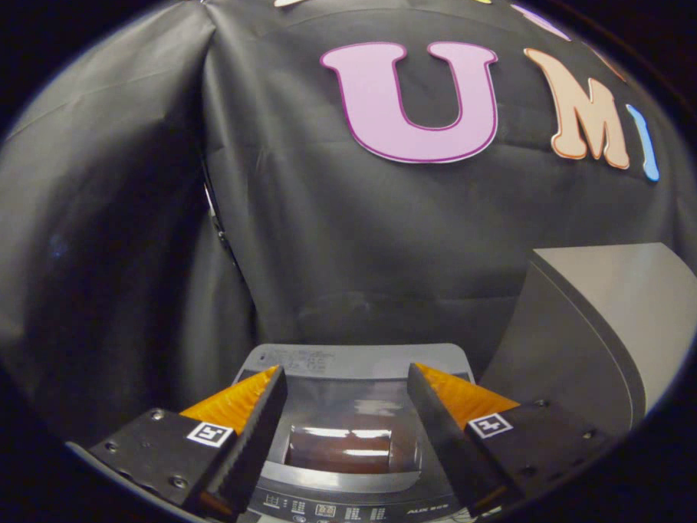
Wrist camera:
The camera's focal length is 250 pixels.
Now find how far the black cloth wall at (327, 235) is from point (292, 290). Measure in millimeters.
Best guess: 109 mm.
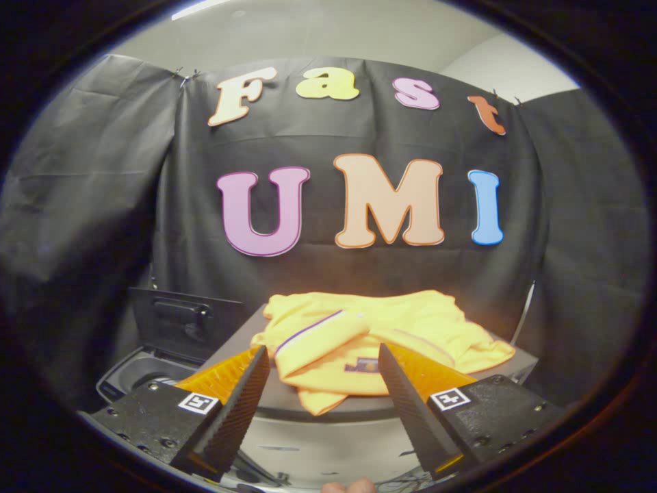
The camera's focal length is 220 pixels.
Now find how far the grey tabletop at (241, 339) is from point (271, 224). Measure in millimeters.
Best guess: 448 mm.
